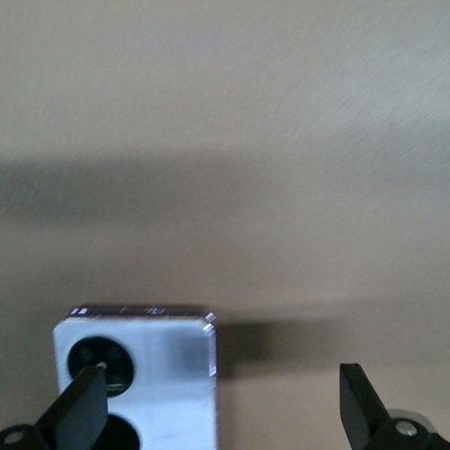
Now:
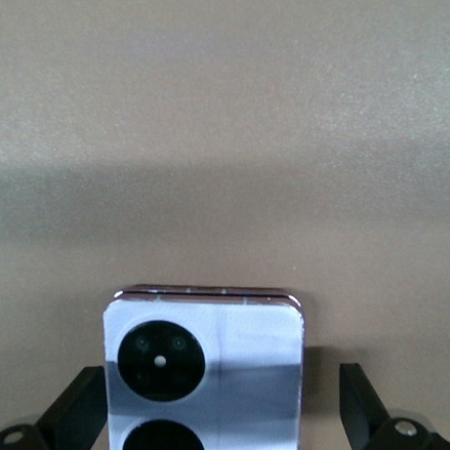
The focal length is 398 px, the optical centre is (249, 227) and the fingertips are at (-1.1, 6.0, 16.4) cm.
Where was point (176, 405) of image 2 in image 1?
[116, 400]
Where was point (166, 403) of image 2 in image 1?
[108, 399]
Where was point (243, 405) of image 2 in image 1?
[168, 398]
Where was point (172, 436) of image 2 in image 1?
[114, 424]
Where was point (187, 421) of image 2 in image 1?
[125, 413]
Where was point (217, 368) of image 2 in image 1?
[146, 370]
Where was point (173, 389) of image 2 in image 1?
[113, 387]
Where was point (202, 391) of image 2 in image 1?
[135, 388]
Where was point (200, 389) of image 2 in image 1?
[133, 387]
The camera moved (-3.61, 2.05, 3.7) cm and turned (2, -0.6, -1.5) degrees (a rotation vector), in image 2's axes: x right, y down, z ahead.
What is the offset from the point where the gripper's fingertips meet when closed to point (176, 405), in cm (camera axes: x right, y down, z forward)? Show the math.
In image 1: (116, 400)
Lens distortion: small
Without the rotation = (116, 400) rotated by (-2, 0.6, 1.5) degrees = (114, 413)
Shift in x = 114 - 176 = -62 px
Pixels from centre = 114 - 249 = -135 px
Depth = (focal length * move right - pixels from centre * move ahead) / shift = (398 * (-3.61) - (-135) * 3.7) / (-62) = (-1436.78 - (-499.5)) / (-62) = -937.28 / (-62) = 15.1 cm
Right of the camera = (x - centre x) * depth / focal length = (176 - 249) * 15.1 / 398 = -2.8 cm
Down from the camera = (y - centre y) * depth / focal length = (405 - 227) * 15.1 / 398 = 6.8 cm
Offset = (right, down, depth) - fingertips = (-2.8, 6.8, 15.1) - (-1.1, 6.0, 16.4) = (-1.7, 0.8, -1.3) cm
Would the fingertips close on that exact spot? yes
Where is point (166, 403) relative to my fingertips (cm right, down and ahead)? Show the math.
In image 1: (108, 399)
Lens distortion: small
Without the rotation = (108, 399) rotated by (-2, 0.6, 1.5) degrees = (106, 411)
Shift in x = 106 - 166 = -60 px
Pixels from centre = 106 - 249 = -143 px
Depth = (focal length * move right - pixels from centre * move ahead) / shift = (398 * (-3.61) - (-143) * 3.7) / (-60) = (-1436.78 - (-529.1)) / (-60) = -907.68 / (-60) = 15.1 cm
Right of the camera = (x - centre x) * depth / focal length = (166 - 249) * 15.1 / 398 = -3.1 cm
Down from the camera = (y - centre y) * depth / focal length = (403 - 227) * 15.1 / 398 = 6.7 cm
Offset = (right, down, depth) - fingertips = (-3.1, 6.7, 15.1) - (-1.1, 6.0, 16.4) = (-2.0, 0.7, -1.3) cm
Would the fingertips close on that exact spot? maybe
